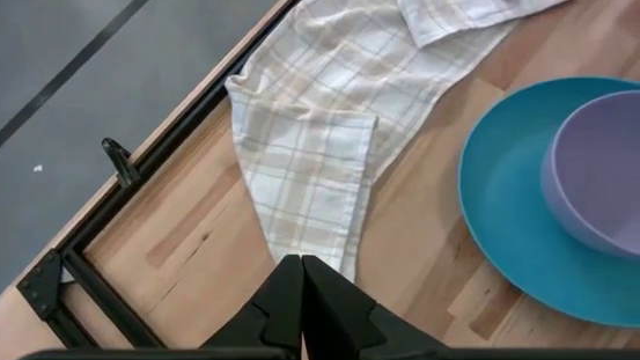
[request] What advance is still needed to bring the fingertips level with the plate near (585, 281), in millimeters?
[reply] 214 millimetres
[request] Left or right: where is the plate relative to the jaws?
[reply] right
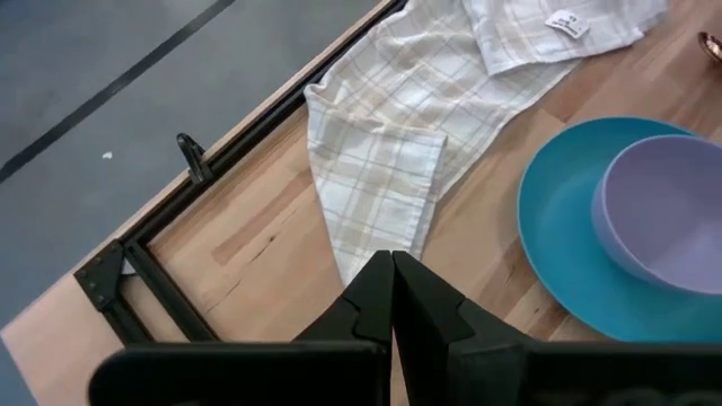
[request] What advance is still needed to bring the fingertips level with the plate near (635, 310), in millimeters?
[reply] 216 millimetres
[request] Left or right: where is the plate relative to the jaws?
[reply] right
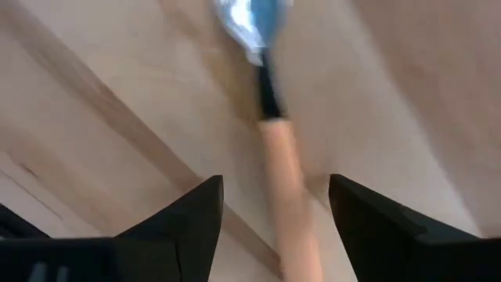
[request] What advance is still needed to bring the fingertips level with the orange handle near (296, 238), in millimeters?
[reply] 6 millimetres
